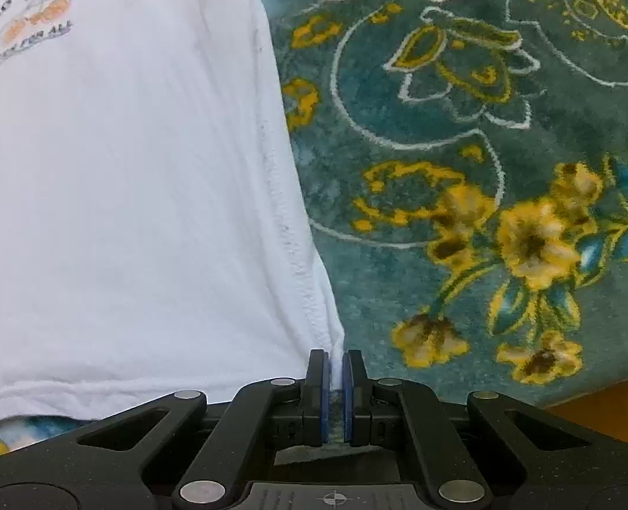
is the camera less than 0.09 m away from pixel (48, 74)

no

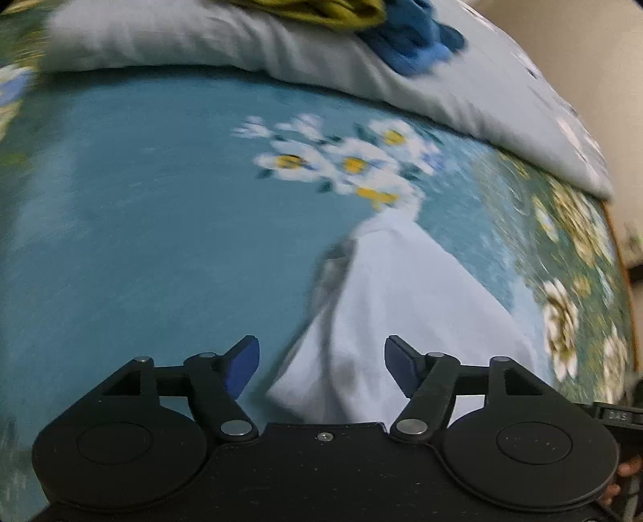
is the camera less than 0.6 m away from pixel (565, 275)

yes

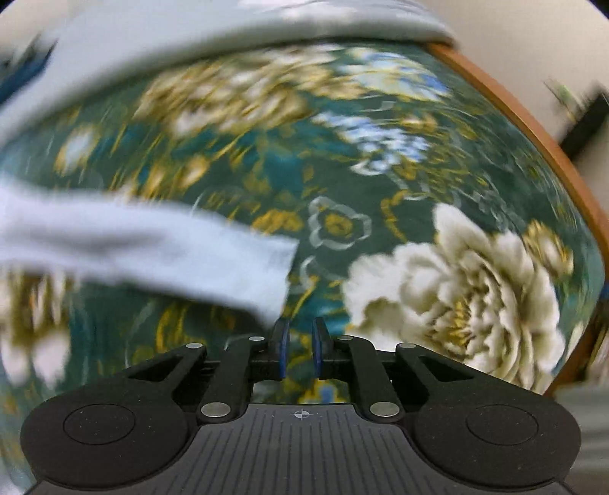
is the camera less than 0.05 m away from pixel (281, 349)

no

